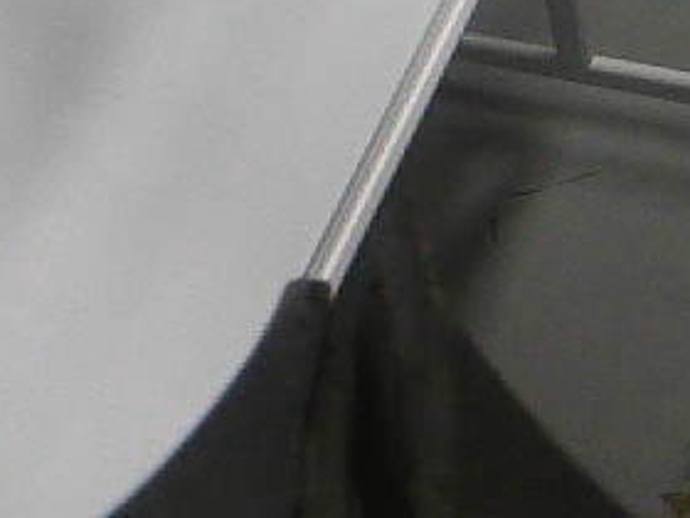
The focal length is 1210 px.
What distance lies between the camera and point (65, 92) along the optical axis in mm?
440

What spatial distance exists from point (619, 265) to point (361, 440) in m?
1.170

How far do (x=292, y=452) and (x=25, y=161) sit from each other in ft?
1.189

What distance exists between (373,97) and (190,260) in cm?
11.4

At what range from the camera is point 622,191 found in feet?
4.215

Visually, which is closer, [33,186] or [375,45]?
[33,186]

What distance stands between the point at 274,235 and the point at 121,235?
6.7cm

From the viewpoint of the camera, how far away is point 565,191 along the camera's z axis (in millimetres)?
1303

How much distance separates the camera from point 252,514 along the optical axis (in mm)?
80

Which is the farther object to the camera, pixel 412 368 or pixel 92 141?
pixel 92 141

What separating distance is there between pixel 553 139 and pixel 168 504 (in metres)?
1.290

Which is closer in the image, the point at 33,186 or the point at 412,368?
the point at 412,368

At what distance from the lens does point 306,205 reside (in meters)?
0.500

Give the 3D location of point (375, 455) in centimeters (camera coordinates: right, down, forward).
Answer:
(0.3, 1.6, 10.4)

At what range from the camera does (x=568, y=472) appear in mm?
87

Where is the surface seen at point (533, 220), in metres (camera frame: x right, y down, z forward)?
(0.202, -0.041, 1.296)

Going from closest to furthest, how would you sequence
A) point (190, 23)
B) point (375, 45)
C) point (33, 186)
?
point (33, 186) < point (190, 23) < point (375, 45)

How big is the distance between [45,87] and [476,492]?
380 millimetres

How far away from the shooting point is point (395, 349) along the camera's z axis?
10.3cm

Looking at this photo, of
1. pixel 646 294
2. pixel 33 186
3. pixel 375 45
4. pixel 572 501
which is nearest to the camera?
pixel 572 501

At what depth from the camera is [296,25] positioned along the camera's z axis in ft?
1.642

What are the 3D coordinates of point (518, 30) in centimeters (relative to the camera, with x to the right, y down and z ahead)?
(20.3, -26.4, 138.6)

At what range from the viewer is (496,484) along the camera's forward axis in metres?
0.084
